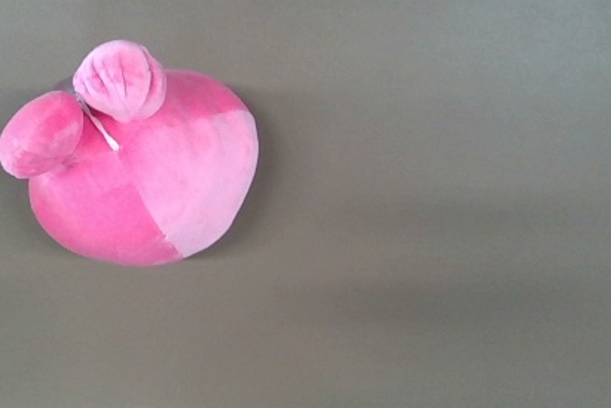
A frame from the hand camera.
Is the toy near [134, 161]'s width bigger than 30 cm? No.
